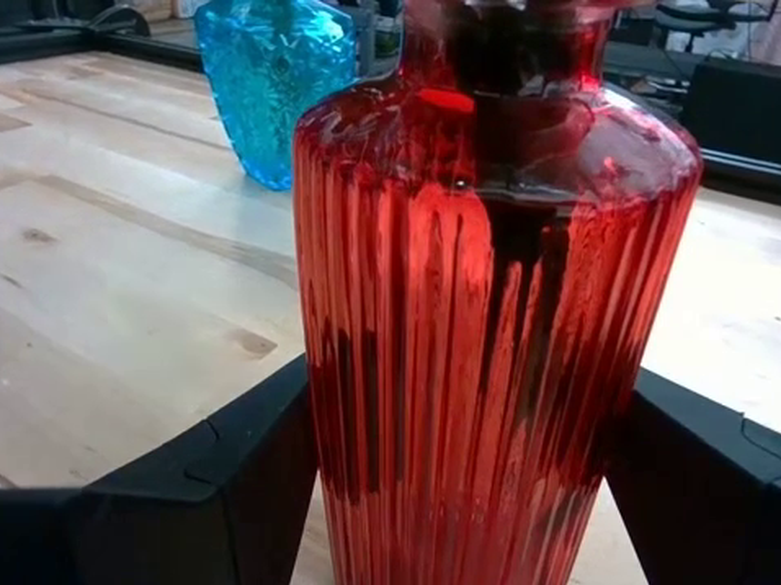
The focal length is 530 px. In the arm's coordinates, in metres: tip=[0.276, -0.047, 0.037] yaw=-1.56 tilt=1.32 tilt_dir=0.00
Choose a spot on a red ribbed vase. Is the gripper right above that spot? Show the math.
Red ribbed vase: pixel (495, 327)
Where the gripper would land: (453, 535)
Offset right in the image ≈ -0.002 m
Offset up in the image ≈ -0.031 m (measured parallel to the ground, though from here the point appears above the landing spot)
Image right, in the arm's axes = (cos(yaw), sin(yaw)) = (cos(-1.56), sin(-1.56)) = (0.011, -1.000)
Image up, in the arm's axes = (-sin(yaw), cos(yaw)) = (1.000, 0.011)
Move = offset right × image right + offset up × image up = -0.002 × (0.011, -1.000) + (-0.031) × (1.000, 0.011) = (-0.031, 0.002) m
New position = tip + move = (0.276, -0.047) + (-0.031, 0.002) = (0.245, -0.045) m
Length of the move = √((-0.031)² + 0.002²) = 0.031 m
Lined up (within 0.02 m)? 0.031 ≥ 0.02, so no
